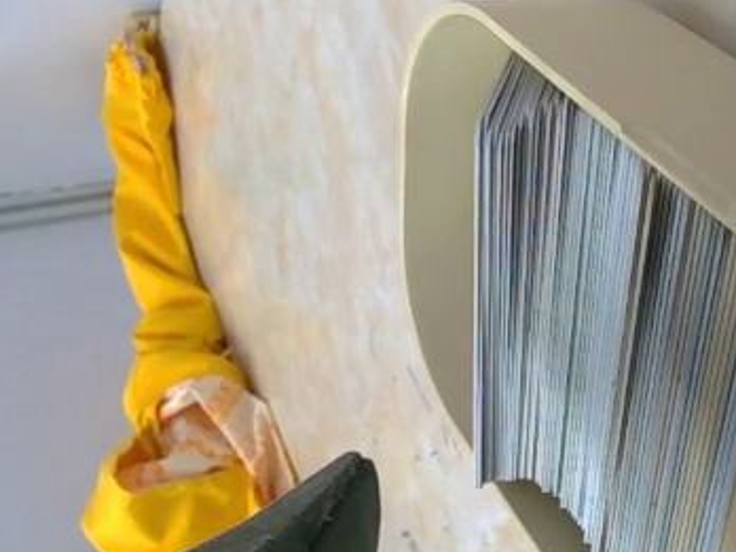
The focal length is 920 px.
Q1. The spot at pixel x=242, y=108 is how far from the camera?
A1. The camera is 0.582 m from the spot at pixel x=242, y=108.

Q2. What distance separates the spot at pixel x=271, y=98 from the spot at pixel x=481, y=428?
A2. Somewhere around 0.345 m.

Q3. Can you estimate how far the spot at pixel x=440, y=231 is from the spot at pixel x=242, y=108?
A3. Just about 0.379 m.

